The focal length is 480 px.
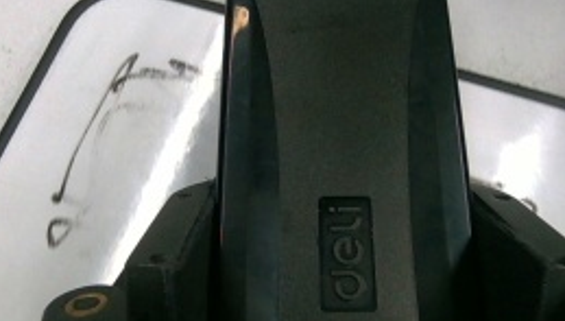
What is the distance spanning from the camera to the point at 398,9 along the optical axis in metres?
0.094

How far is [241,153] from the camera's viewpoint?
0.278 feet

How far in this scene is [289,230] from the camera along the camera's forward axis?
0.262 ft

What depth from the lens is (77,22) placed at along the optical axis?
0.473ft

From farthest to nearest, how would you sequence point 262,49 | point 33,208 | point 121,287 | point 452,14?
1. point 452,14
2. point 33,208
3. point 262,49
4. point 121,287

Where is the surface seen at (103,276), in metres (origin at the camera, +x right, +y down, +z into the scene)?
(-0.044, 0.029, 0.117)

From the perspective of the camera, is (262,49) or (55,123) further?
(55,123)

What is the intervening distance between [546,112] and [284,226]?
0.092m

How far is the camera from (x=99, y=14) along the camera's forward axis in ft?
0.475

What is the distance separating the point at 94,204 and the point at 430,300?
8.8cm

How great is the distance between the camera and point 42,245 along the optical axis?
0.120m

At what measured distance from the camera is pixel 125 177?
0.413 feet

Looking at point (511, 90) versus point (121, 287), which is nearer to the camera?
point (121, 287)

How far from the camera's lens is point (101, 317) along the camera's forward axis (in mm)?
59

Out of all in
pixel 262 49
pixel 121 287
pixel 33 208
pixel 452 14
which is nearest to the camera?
pixel 121 287

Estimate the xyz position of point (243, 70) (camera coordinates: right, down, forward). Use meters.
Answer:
(-0.007, -0.017, 0.090)

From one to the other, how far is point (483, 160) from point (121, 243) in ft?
0.317

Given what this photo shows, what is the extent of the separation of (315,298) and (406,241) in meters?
0.018

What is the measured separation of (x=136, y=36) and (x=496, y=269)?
0.379 ft

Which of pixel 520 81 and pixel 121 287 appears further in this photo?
pixel 520 81

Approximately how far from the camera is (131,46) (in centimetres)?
14.0

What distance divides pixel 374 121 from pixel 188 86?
6.6cm

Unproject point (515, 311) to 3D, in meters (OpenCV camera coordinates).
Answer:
(0.035, 0.022, 0.068)
